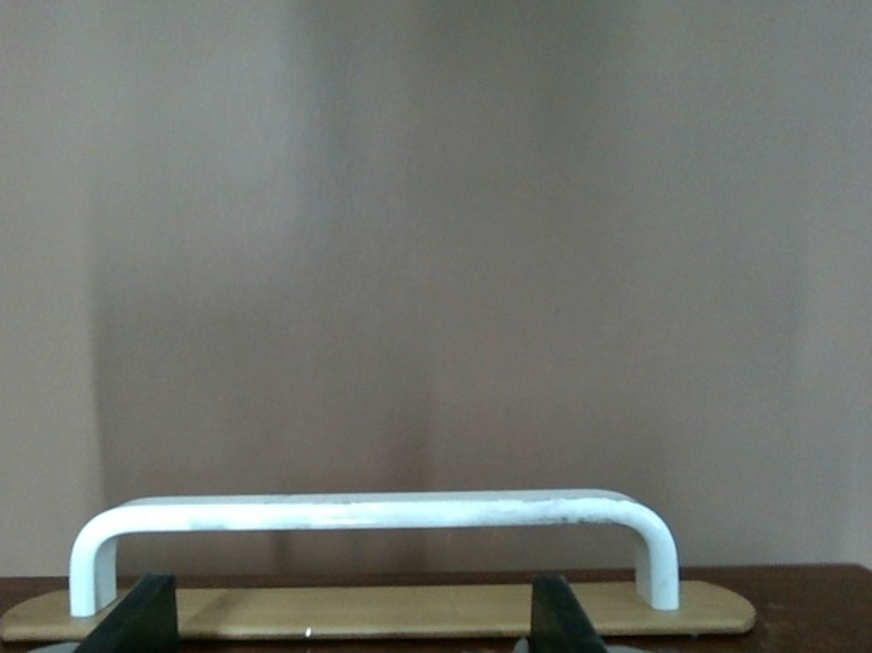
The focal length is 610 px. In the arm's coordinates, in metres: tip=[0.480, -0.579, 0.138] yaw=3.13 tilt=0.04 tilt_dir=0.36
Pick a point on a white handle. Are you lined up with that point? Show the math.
White handle: at (469, 506)
Going straight down, the gripper lands at: (354, 608)
Offset right in the picture ~ 0.032 m
Offset up in the picture ~ 0.026 m
Picture right, in the arm's axes = (cos(yaw), sin(yaw)) = (cos(3.13), sin(3.13)) = (-1.000, 0.012)
Picture up, in the arm's axes = (-sin(yaw), cos(yaw)) = (-0.012, -1.000)
Move = offset right * picture right + offset up * picture up = 0.032 * (-1.000, 0.012) + 0.026 * (-0.012, -1.000) = (-0.032, -0.026) m
Goal = tip + move = (0.480, -0.579) + (-0.032, -0.026) = (0.448, -0.605) m
Distance to move = sqrt((-0.032)**2 + (-0.026)**2) = 0.041 m
Lined up (within 0.02 m)? 0.041 >= 0.02, so no
